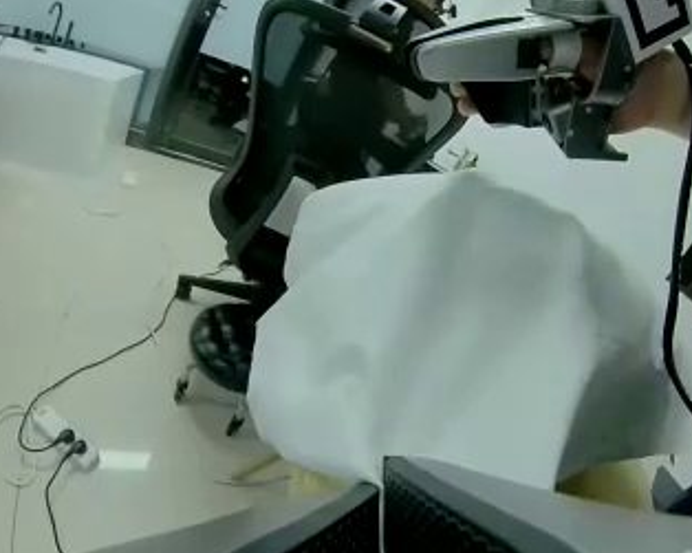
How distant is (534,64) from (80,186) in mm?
2058

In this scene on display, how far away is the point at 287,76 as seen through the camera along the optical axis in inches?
27.71

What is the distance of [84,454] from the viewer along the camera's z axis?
0.63m

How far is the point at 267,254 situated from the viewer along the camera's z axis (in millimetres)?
893

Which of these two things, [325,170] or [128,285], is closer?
[325,170]

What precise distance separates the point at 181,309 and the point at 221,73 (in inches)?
75.51

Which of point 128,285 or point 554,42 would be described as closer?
point 554,42

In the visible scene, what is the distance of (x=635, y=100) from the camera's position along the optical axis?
0.592 feet

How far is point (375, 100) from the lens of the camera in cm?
69.5

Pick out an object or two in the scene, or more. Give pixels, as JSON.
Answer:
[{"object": "pillow", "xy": [439, 322]}]

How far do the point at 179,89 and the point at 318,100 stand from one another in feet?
6.86

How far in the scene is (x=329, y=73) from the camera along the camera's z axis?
67.8 cm

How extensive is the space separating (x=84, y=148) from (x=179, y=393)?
152.7 cm

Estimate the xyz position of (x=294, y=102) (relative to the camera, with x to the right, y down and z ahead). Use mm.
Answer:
(-126, -410, 744)

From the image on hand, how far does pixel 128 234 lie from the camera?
1.41 metres

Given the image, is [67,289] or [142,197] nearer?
[67,289]

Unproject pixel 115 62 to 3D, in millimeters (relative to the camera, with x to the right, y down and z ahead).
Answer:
(-1579, -1464, 1857)

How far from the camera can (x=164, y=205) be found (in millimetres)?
1752
